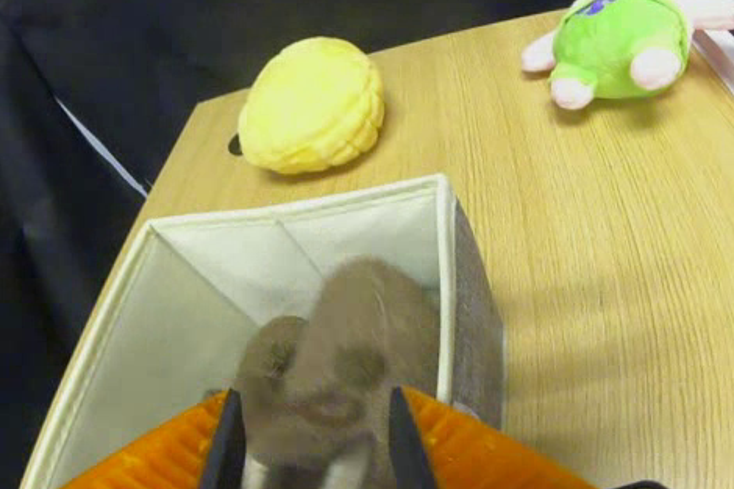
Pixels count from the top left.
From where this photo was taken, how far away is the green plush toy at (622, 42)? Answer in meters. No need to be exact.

I'd say 0.34 meters.

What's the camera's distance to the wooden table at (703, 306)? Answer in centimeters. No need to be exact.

The depth is 26 centimeters.

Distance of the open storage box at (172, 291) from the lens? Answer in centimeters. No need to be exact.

31 centimeters from the camera.

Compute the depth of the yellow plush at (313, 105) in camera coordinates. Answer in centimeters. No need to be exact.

About 47 centimeters.

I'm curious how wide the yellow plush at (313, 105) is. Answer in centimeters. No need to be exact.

About 14 centimeters, judging by the image.

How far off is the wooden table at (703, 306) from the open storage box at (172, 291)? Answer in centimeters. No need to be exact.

Somewhere around 35 centimeters.

